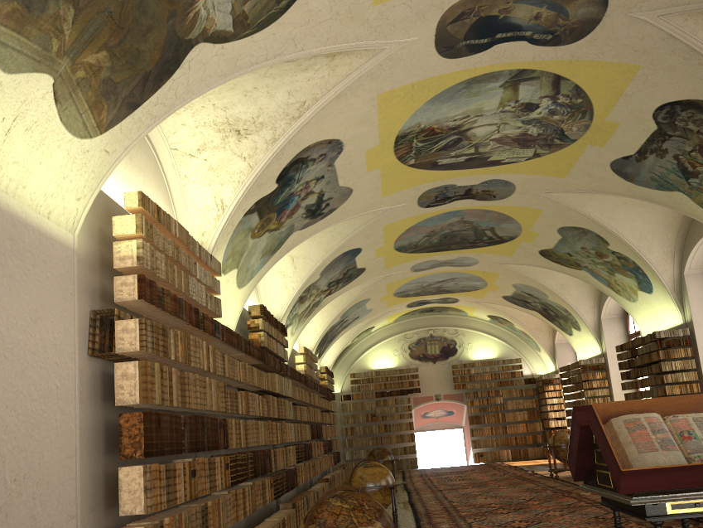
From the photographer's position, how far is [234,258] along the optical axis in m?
13.6

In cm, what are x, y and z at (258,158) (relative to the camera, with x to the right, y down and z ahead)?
(-149, -168, 1178)

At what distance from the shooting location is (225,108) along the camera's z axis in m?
10.9

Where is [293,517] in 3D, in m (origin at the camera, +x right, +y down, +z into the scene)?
(-1.16, 5.05, 14.52)

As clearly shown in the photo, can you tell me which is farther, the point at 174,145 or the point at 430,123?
the point at 430,123

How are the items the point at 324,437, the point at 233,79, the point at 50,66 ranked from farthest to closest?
1. the point at 324,437
2. the point at 233,79
3. the point at 50,66

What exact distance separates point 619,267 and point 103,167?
1673cm

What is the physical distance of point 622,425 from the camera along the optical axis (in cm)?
623

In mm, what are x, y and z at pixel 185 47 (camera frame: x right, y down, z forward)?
(-1796, -2330, 7942)

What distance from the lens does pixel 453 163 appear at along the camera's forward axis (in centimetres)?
1618

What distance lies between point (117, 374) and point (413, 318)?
30188 millimetres

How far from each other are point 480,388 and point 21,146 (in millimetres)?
31565

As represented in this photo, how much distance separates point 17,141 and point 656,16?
8651mm

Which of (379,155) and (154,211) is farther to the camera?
(379,155)

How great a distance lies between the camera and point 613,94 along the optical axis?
12867 millimetres

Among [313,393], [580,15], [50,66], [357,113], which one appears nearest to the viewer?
[50,66]

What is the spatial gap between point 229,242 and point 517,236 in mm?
11695

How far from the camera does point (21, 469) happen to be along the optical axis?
610 centimetres

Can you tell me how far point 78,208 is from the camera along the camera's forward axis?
7.67m

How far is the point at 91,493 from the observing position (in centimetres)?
765

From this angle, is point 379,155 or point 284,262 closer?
point 379,155

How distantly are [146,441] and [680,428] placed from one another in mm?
5152

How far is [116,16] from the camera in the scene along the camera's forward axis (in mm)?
6750
